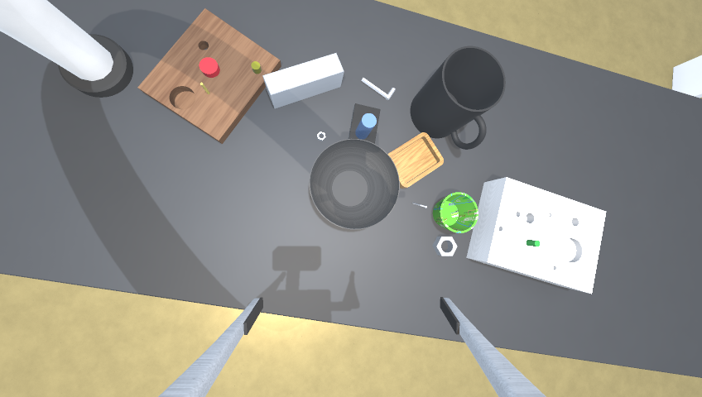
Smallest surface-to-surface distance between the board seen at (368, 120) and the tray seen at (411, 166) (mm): 25
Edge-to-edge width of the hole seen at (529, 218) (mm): 16
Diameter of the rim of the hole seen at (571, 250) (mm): 39
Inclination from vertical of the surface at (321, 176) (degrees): 41
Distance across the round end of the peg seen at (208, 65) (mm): 27
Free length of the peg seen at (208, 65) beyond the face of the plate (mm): 11
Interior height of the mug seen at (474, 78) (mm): 116
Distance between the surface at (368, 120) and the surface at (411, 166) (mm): 124
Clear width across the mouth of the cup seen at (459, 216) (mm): 59
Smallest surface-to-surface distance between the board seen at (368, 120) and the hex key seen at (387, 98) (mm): 29
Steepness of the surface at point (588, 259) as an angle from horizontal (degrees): 0
